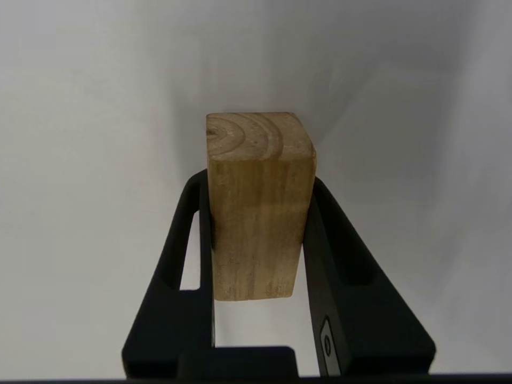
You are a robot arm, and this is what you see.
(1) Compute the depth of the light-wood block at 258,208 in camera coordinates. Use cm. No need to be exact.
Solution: Approximately 10 cm.
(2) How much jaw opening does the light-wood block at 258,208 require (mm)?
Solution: About 28 mm.
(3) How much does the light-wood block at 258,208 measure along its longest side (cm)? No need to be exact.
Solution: 6 cm or so.
